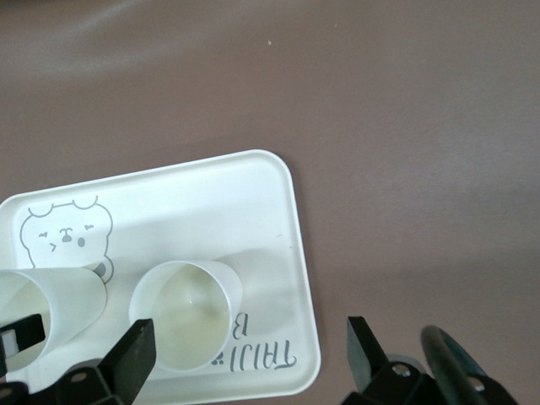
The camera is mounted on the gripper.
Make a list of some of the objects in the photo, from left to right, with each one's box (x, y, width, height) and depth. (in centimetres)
white tray: [0, 150, 321, 255]; 30.8 cm
white cup: [0, 267, 106, 105]; 26.2 cm
white cup: [129, 260, 113, 112]; 30.3 cm

